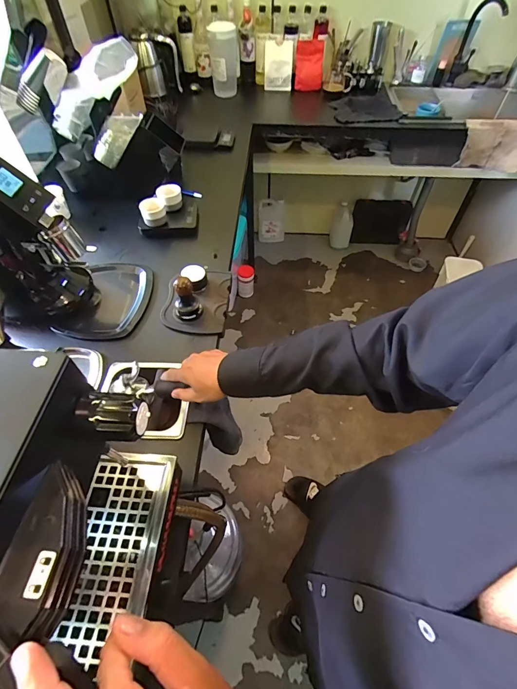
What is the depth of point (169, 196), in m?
0.960
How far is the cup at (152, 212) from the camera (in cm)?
95.6
